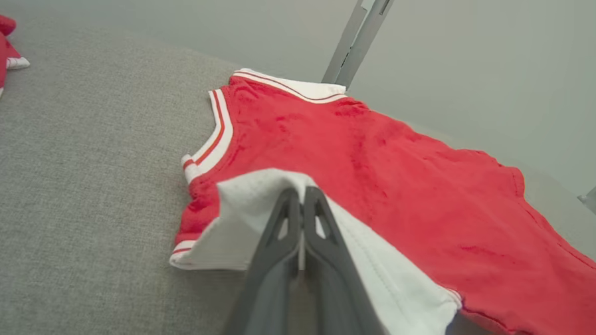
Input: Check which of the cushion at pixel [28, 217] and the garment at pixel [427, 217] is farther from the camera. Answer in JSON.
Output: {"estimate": "garment"}
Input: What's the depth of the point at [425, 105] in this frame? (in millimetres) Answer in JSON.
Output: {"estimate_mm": 894}
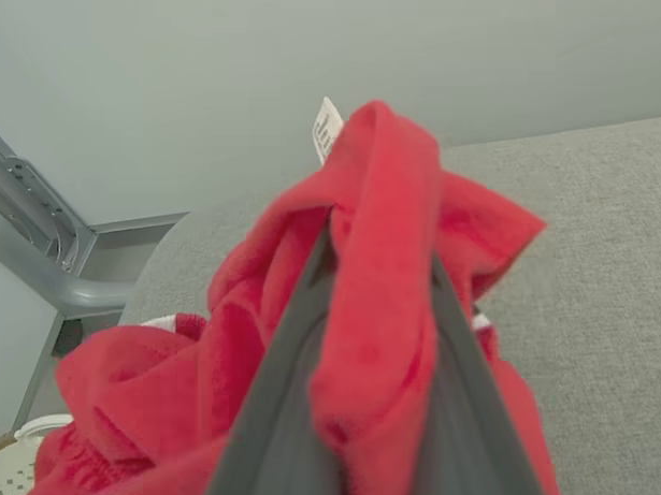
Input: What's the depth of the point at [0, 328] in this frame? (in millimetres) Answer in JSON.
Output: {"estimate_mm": 649}
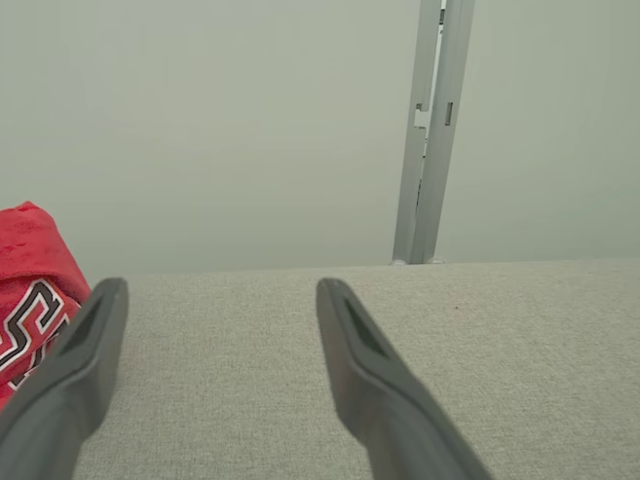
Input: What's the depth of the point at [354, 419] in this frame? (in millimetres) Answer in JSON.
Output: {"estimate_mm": 86}
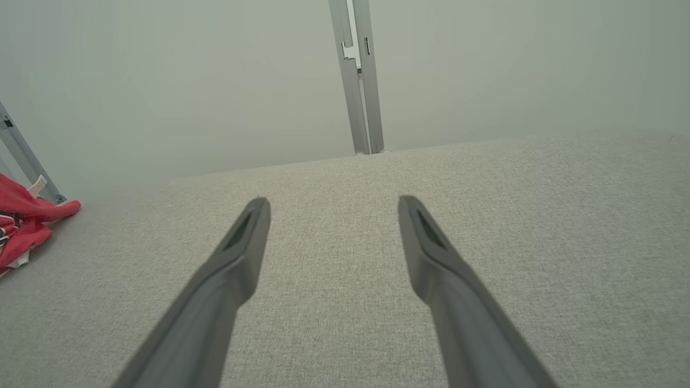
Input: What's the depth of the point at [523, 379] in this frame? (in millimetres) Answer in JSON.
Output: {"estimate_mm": 59}
